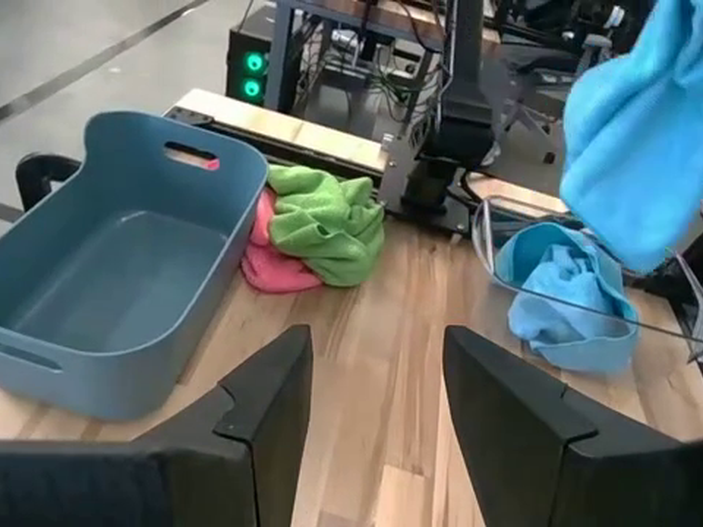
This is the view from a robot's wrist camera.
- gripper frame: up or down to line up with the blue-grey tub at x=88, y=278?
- down
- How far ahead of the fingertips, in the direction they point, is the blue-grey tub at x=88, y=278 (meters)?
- 0.333 m
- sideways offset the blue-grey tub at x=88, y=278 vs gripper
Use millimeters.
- 257 mm left
